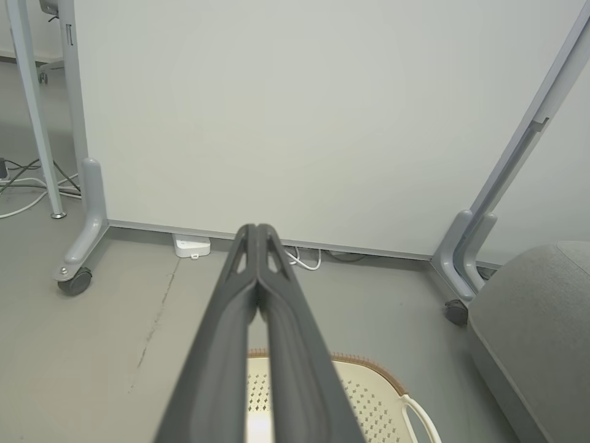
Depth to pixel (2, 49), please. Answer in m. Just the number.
2.246
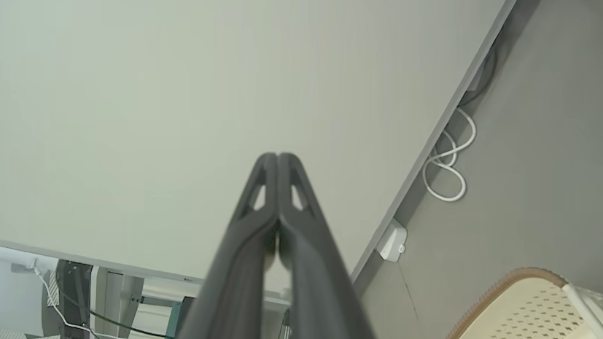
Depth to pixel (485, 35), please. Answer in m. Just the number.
0.671
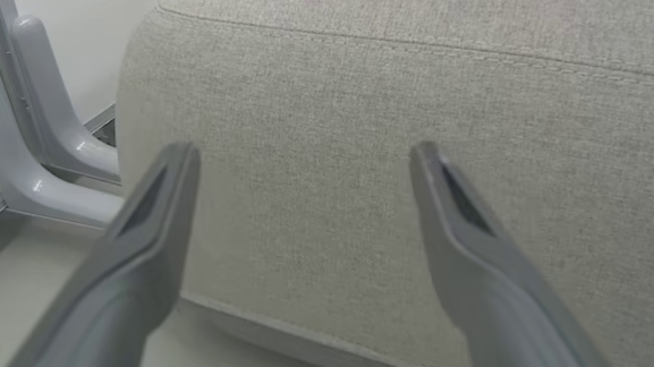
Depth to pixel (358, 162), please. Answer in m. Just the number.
0.300
